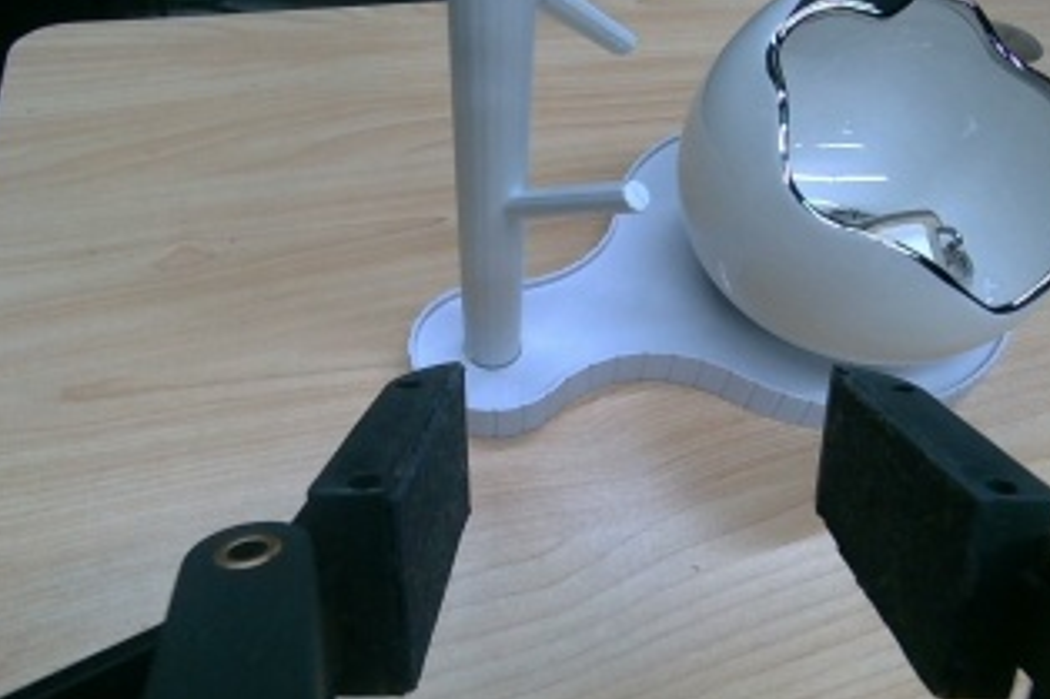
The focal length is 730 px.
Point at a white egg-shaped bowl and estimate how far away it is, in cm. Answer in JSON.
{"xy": [884, 142], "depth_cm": 27.9}
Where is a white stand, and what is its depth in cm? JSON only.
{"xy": [630, 319], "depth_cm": 26.8}
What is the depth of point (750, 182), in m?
0.208
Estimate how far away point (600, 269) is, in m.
0.282
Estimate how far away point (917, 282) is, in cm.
19.8
